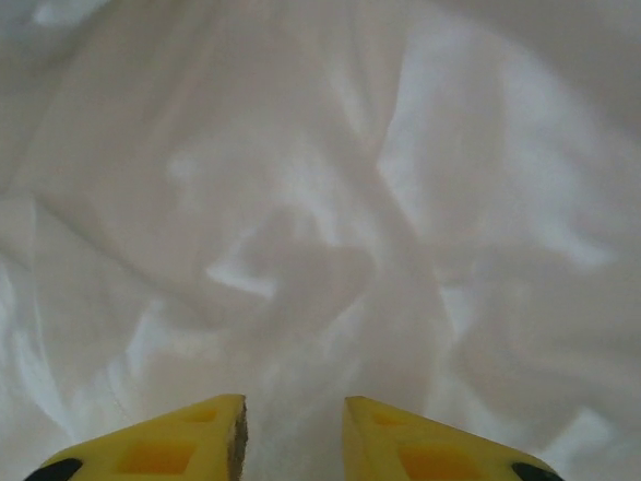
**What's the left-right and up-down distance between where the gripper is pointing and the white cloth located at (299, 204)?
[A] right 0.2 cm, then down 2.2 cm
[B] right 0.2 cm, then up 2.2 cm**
B

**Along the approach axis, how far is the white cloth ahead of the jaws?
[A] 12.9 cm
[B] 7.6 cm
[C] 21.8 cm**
B

